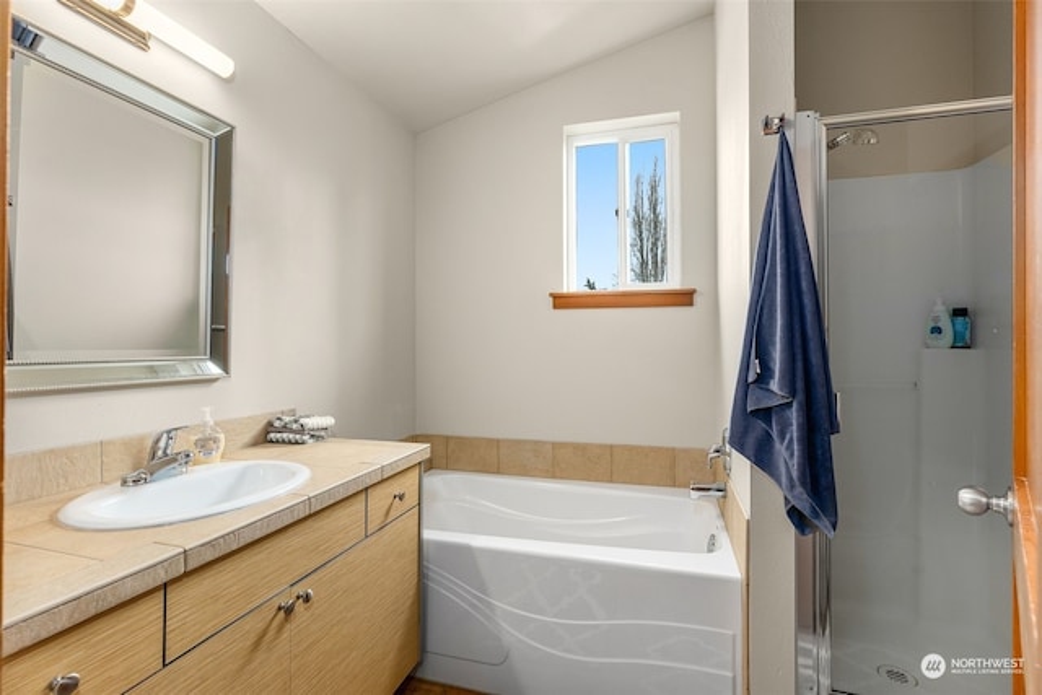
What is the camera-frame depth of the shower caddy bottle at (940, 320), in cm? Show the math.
Edges: (938, 299), (938, 348)
True span across the view ≈ 17.1 cm
Apparent span = 348 − 299 = 49 px
Focal length ≈ 520 px
Depth = focal length × true span ÷ apparent span = 520 × 17.1 ÷ 49 = 181.5 cm
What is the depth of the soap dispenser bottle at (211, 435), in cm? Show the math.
Edges: (209, 407), (209, 463)
True span across the view ≈ 16.3 cm
Apparent span = 463 − 407 = 56 px
Depth = focal length × true span ÷ apparent span = 520 × 16.3 ÷ 56 = 151.4 cm
